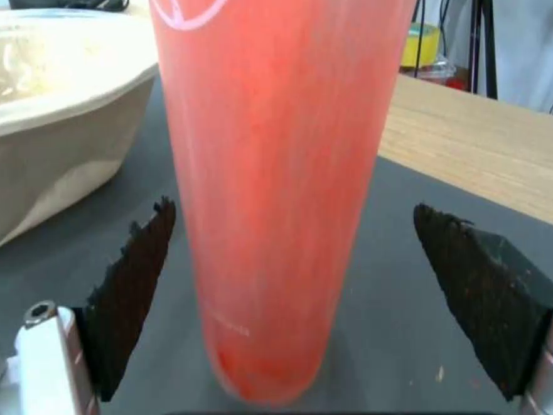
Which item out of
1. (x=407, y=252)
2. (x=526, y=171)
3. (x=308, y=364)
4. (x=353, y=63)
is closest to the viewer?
(x=353, y=63)

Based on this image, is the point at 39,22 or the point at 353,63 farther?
the point at 39,22

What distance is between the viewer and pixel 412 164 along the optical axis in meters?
0.26

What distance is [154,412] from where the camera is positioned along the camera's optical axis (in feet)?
0.38

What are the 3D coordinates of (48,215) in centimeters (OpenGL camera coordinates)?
(-13.7, -0.4, -17.9)

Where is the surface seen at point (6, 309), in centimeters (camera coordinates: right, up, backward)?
(-12.8, -3.6, -14.1)

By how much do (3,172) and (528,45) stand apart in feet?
8.61

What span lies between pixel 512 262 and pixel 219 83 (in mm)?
88

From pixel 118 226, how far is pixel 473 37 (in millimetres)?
2252

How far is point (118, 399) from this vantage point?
0.12 m

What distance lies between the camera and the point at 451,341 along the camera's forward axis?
0.471 ft

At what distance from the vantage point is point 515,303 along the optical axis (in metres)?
0.08

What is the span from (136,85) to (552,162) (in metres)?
0.34

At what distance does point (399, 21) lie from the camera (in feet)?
0.21

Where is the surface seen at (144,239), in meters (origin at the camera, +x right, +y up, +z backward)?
(-0.042, -0.008, -0.096)

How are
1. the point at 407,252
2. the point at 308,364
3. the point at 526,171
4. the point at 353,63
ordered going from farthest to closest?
the point at 526,171 → the point at 407,252 → the point at 308,364 → the point at 353,63

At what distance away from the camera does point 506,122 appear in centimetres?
33.7

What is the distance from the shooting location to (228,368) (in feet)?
0.37

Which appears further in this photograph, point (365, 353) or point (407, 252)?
point (407, 252)

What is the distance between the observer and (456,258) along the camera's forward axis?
0.10m

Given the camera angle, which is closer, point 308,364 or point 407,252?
point 308,364

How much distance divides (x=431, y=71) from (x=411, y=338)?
625 millimetres

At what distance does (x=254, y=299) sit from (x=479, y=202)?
20.6 cm
